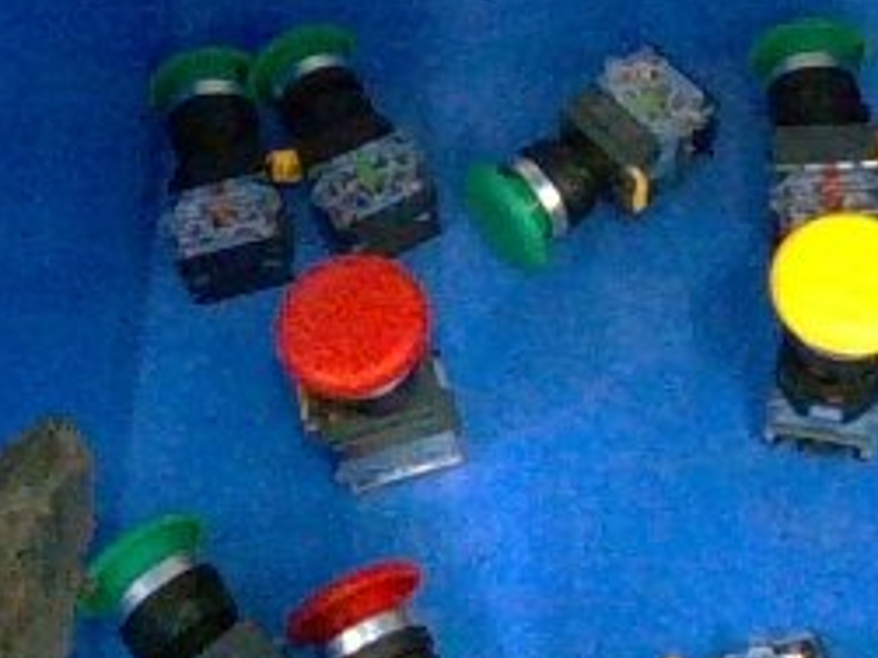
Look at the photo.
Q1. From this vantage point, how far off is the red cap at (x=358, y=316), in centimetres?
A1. 36.9 cm

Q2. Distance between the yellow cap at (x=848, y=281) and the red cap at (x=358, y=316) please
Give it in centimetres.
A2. 12.8 cm

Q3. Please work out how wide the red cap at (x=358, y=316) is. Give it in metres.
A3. 0.040 m

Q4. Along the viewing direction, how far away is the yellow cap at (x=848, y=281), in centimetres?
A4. 35.9 cm

